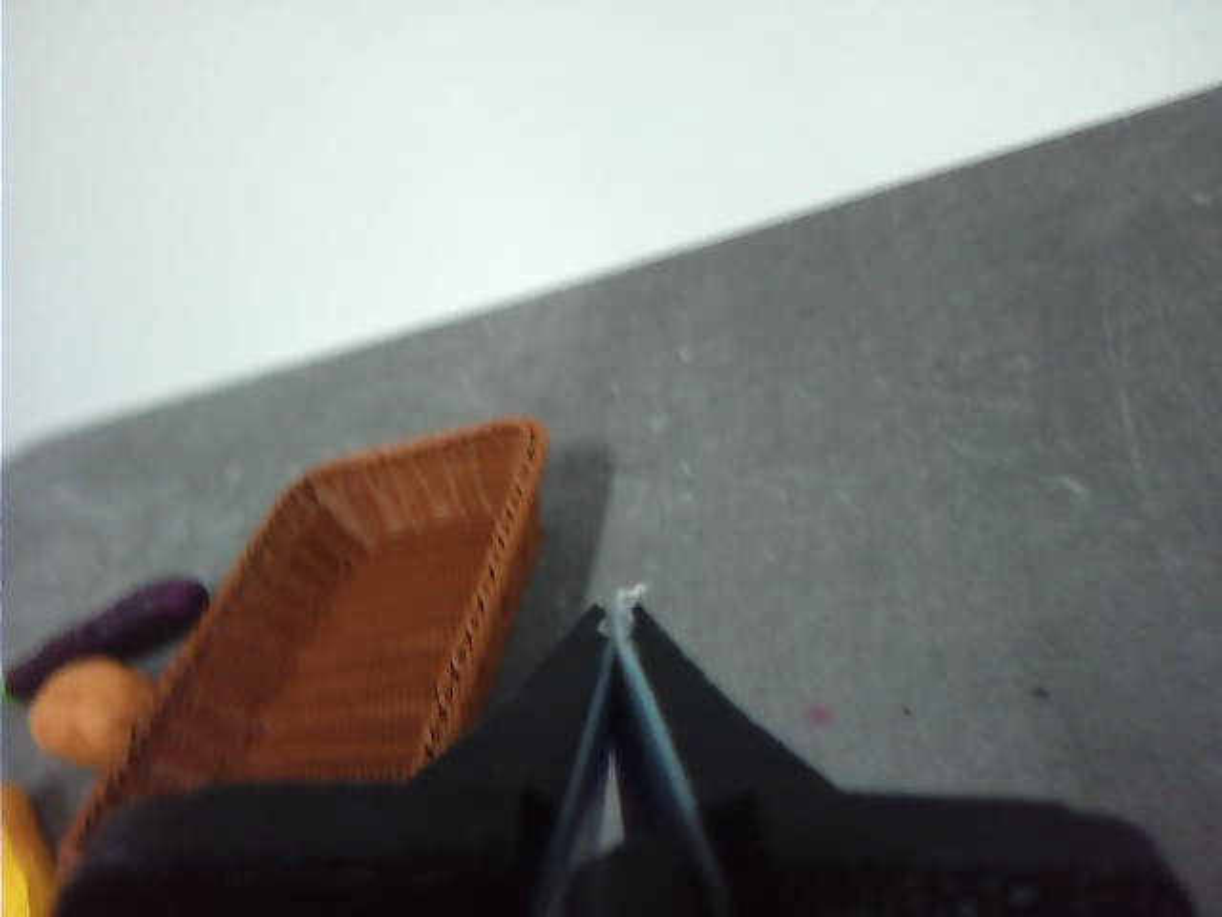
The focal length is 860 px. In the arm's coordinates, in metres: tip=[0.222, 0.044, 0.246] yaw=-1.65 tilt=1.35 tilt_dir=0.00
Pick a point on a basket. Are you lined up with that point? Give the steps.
Basket: at (340, 658)
Going straight down, the gripper lands: below the image
Error right in the image ≈ -0.255 m
Error up in the image ≈ 0.262 m
Image right, in the arm's axes = (cos(yaw), sin(yaw)) = (cos(-1.65), sin(-1.65)) = (-0.079, -0.997)
Image up, in the arm's axes = (-sin(yaw), cos(yaw)) = (0.997, -0.079)
Move = error right · image right + error up · image up = -0.255 · (-0.079, -0.997) + 0.262 · (0.997, -0.079) = (0.281, 0.234) m
Target = tip + move = (0.222, 0.044) + (0.281, 0.234) = (0.503, 0.278) m
Length of the move = √(0.281² + 0.234²) = 0.366 m
Lined up (within 0.02 m)? 0.366 ≥ 0.02, so no
